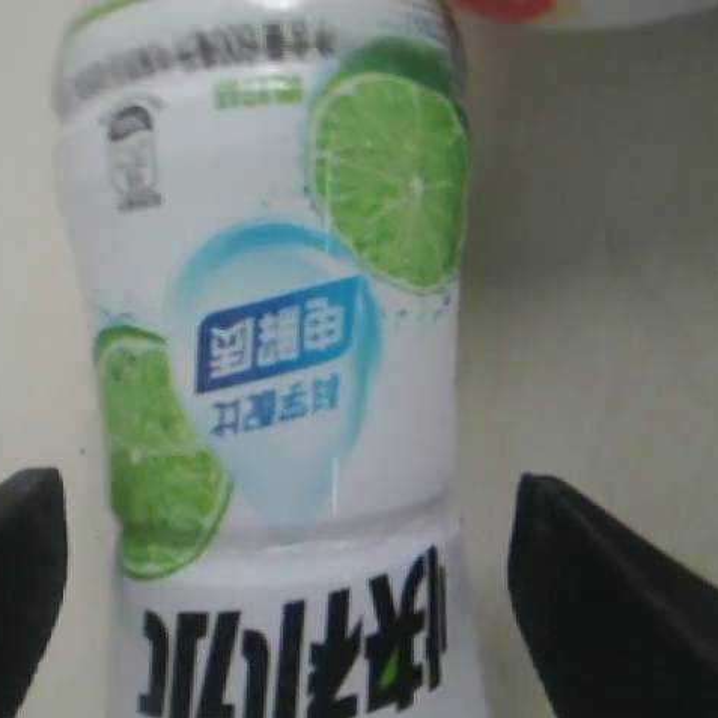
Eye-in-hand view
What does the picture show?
A white bottle with lime pictures and Chinese text on its label lies upside down in view on a pale surface, between two dark gripper fingers, with part of another item at the top edge.
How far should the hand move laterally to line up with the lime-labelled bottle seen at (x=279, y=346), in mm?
3 to the left
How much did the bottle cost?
I can't tell its price from the photo.
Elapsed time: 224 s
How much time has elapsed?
224 seconds.
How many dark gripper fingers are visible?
Two dark gripper fingers are visible.
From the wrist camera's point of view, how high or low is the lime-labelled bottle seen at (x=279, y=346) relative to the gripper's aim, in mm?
35 up
